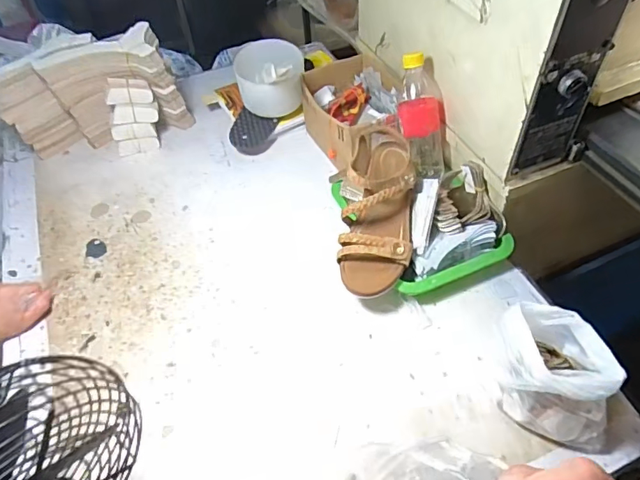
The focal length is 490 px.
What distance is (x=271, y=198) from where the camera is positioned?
2.769ft

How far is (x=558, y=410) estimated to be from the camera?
534 millimetres

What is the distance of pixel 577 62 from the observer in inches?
22.13

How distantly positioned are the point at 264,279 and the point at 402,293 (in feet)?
0.682

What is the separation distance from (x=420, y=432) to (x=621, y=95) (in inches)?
20.07

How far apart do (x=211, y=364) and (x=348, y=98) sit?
492 millimetres

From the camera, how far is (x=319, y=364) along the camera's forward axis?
2.138 feet

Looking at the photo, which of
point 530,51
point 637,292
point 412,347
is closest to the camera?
point 530,51

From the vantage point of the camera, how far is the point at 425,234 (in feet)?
2.244

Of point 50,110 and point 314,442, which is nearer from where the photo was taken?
point 314,442

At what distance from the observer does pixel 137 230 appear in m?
0.817

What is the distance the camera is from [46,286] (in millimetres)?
746

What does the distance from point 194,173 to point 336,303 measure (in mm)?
389

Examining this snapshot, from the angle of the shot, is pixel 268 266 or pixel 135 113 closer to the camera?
pixel 268 266

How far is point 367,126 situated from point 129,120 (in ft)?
1.466

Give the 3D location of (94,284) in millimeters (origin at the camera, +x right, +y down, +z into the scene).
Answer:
(-348, 68, 753)

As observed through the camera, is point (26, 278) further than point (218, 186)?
No

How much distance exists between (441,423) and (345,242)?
255 millimetres

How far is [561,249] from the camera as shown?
96.4 cm

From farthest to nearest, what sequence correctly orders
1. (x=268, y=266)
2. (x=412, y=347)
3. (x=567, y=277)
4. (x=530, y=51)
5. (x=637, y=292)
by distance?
(x=637, y=292)
(x=567, y=277)
(x=268, y=266)
(x=412, y=347)
(x=530, y=51)

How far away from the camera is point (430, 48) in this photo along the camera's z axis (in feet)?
2.446

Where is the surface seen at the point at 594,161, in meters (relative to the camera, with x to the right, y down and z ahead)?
(0.381, -0.109, 0.678)

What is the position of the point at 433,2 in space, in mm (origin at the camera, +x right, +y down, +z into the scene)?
(161, -336, 692)
